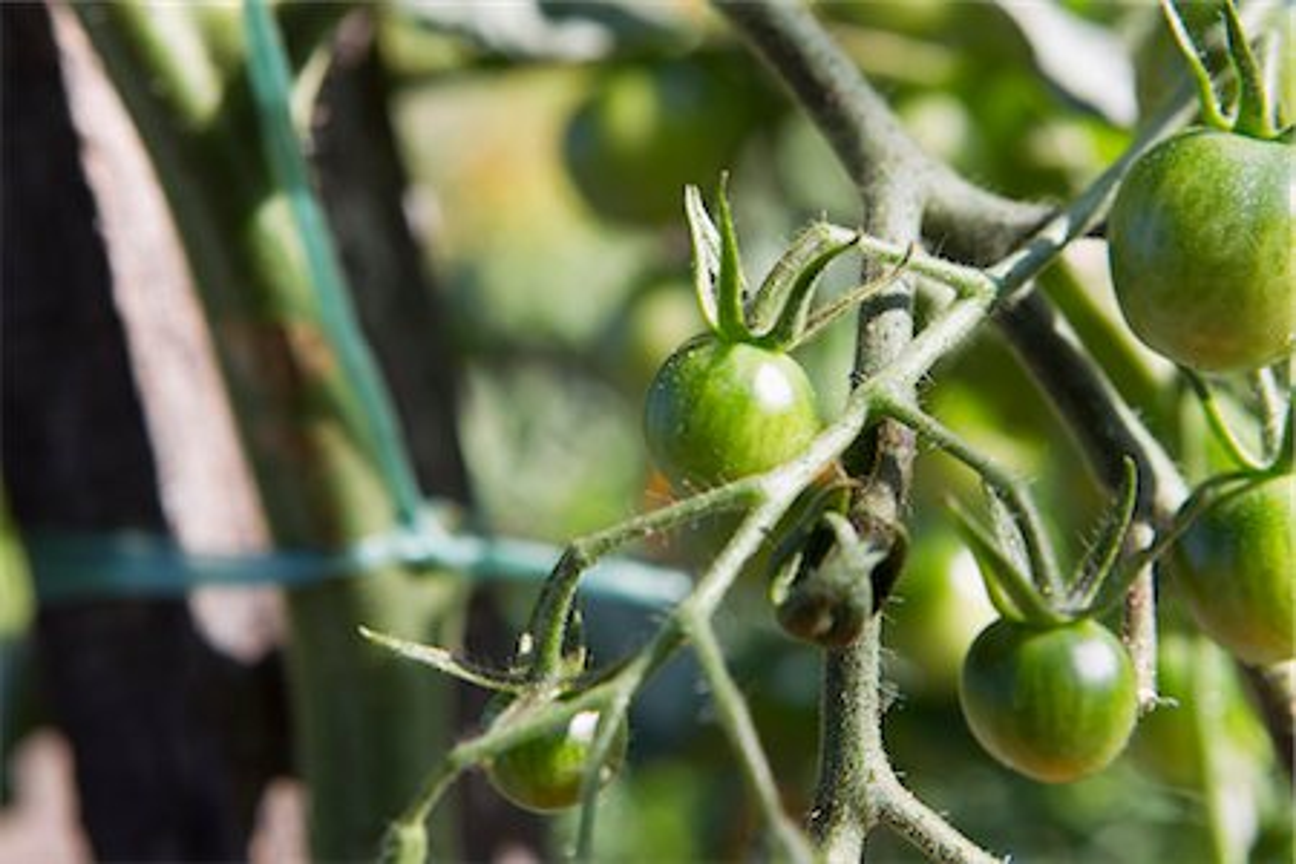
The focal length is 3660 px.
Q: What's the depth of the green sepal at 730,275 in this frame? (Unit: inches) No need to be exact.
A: 15 inches
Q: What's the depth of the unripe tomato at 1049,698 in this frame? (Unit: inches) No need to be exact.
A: 15 inches
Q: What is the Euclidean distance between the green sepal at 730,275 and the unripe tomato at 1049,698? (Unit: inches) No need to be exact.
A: 2 inches
